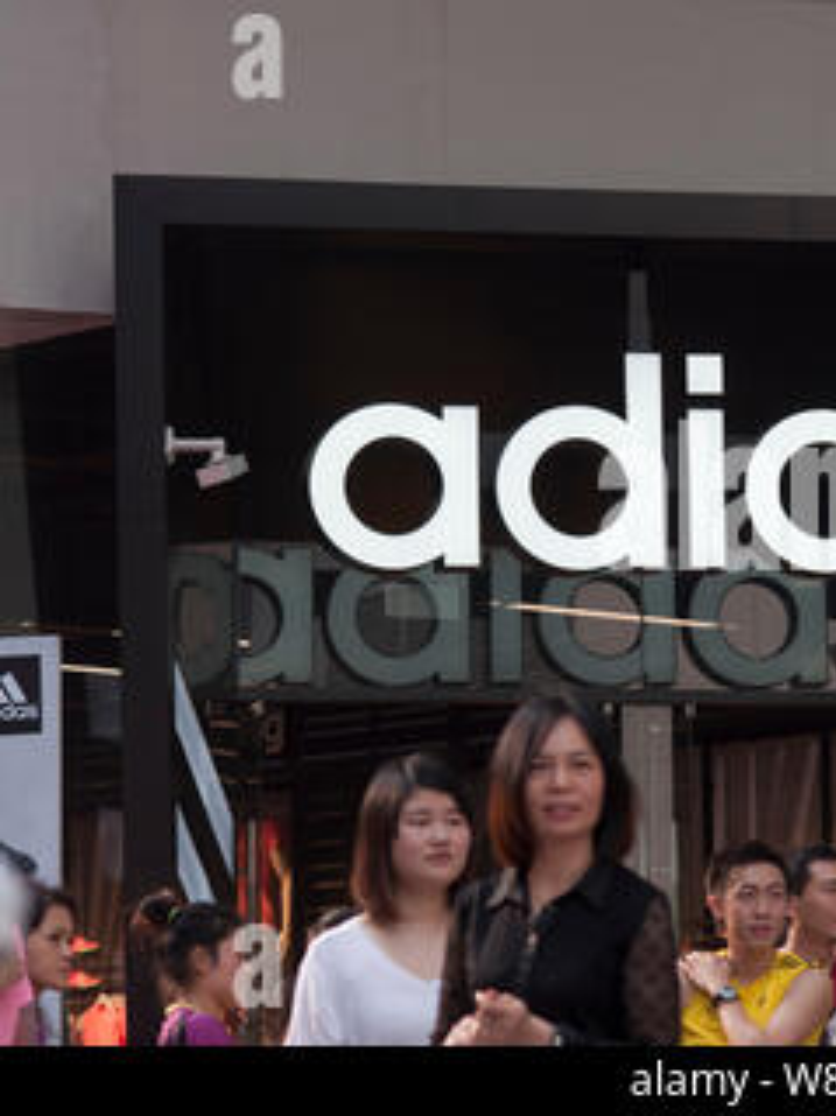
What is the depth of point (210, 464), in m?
22.148
